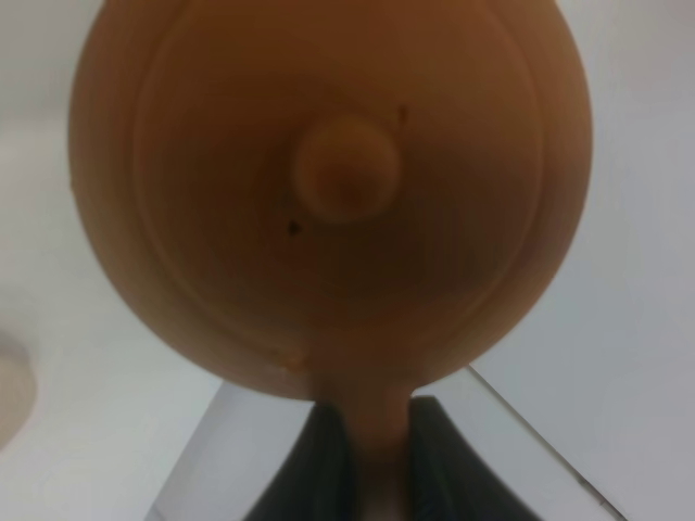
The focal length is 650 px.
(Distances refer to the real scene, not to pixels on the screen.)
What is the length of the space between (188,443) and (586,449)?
0.305m

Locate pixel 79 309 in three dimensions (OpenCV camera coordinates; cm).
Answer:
(-10.4, 1.8, 25.9)

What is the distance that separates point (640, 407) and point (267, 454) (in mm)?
272

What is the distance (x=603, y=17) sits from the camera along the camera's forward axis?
281 millimetres

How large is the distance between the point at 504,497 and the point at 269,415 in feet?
1.353

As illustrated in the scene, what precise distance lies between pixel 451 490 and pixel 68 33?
0.143 m

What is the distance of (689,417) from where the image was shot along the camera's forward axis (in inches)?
12.40

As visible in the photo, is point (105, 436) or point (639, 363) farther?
point (105, 436)

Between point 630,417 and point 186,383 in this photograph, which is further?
point 186,383

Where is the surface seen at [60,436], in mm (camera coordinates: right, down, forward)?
(-142, 86, 329)

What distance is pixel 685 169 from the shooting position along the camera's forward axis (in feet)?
0.946

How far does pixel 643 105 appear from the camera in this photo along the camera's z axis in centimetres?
28.8

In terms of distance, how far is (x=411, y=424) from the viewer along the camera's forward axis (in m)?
0.103

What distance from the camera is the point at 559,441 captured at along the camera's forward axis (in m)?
0.341

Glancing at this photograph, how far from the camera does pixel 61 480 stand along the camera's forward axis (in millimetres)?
370

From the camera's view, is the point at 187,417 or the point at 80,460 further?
the point at 187,417

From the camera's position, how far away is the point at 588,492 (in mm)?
343

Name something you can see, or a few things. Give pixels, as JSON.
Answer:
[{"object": "knob", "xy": [345, 169]}]
